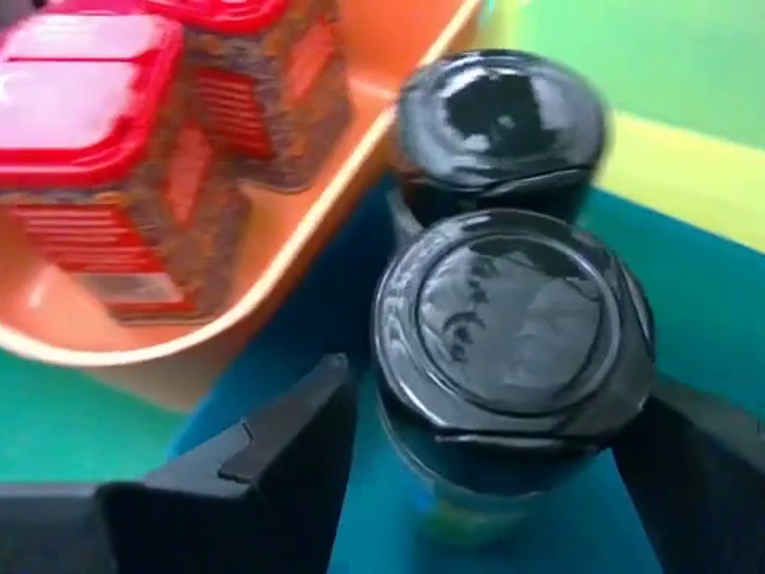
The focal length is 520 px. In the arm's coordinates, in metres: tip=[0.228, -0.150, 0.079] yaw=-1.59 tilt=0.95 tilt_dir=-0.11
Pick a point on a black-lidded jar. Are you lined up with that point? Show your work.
Black-lidded jar: at (509, 342)
Going straight down, the gripper lands at: (478, 381)
Error right in the image ≈ -0.004 m
Error up in the image ≈ -0.010 m, after correcting for the viewing angle (in raw pixels, the point is above the landing spot)
Image right, in the arm's axes = (cos(yaw), sin(yaw)) = (cos(-1.59), sin(-1.59)) = (-0.019, -1.000)
Image up, in the arm's axes = (-sin(yaw), cos(yaw)) = (1.000, -0.019)
Move = error right · image right + error up · image up = -0.004 · (-0.019, -1.000) + (-0.010) · (1.000, -0.019) = (-0.010, 0.004) m
Goal = tip + move = (0.228, -0.150) + (-0.010, 0.004) = (0.218, -0.146) m
Distance to move = √((-0.010)² + 0.004²) = 0.011 m
Lined up (within 0.02 m)? 0.011 < 0.02, so yes
